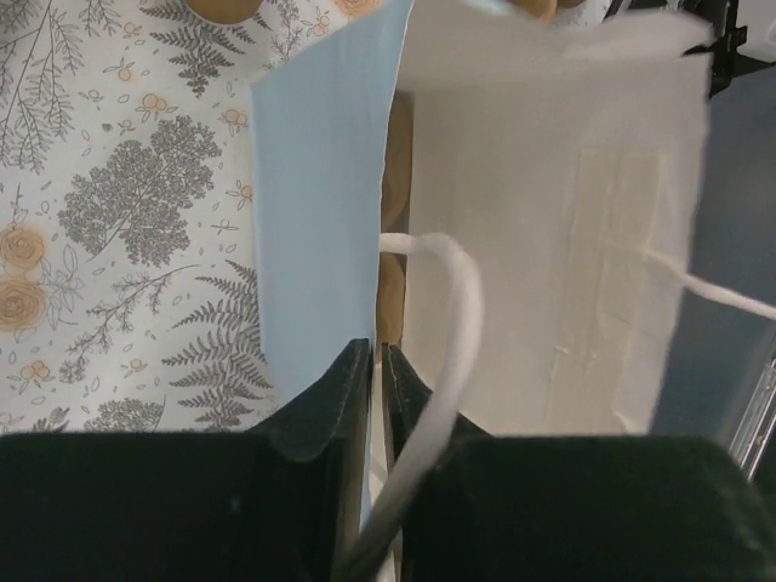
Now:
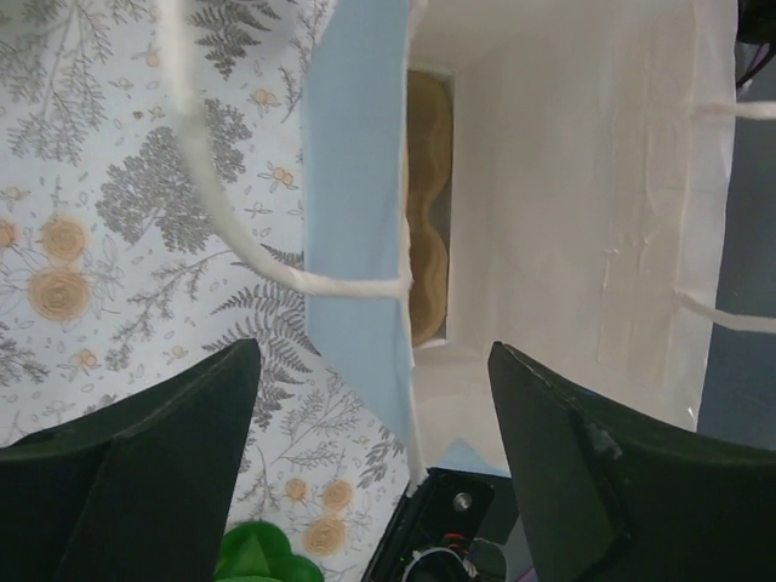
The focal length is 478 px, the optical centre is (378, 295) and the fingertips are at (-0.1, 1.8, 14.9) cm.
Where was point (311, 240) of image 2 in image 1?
[263, 257]
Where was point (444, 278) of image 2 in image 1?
[400, 301]
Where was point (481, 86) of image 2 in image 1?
[443, 120]
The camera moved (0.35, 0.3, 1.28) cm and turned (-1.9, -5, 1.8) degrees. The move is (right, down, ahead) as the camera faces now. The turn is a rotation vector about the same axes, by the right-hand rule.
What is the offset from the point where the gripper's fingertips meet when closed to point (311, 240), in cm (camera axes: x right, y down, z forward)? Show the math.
Match in image 1: (263, 257)
Lens distortion: small
Corrected for the turn = (263, 257) rotated by (1.9, 5, -1.8) degrees = (305, 245)
Parallax in x = 305 - 311 = -6 px, too small to triangulate
Depth: about 37.6 cm
Right of the camera = (x - centre x) * depth / focal length = (311 - 378) * 37.6 / 478 = -5.3 cm
Down from the camera = (y - centre y) * depth / focal length = (240 - 295) * 37.6 / 478 = -4.3 cm
From the fingertips = (right, down, depth) - fingertips = (-5.3, -4.3, 37.6) - (-0.1, 1.8, 14.9) = (-5.2, -6.1, 22.7) cm
Between the fingers? no
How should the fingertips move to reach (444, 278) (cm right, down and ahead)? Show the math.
Match in image 1: (400, 301)
Lens distortion: small
Corrected for the turn = (400, 301) rotated by (1.9, 5, -1.8) degrees = (442, 284)
Parallax in y = 284 - 278 = 6 px, too small to triangulate
Depth: about 38.9 cm
Right of the camera = (x - centre x) * depth / focal length = (444 - 378) * 38.9 / 478 = 5.4 cm
Down from the camera = (y - centre y) * depth / focal length = (278 - 295) * 38.9 / 478 = -1.4 cm
From the fingertips = (right, down, depth) - fingertips = (5.4, -1.4, 38.9) - (-0.1, 1.8, 14.9) = (5.5, -3.2, 24.0) cm
Between the fingers? no
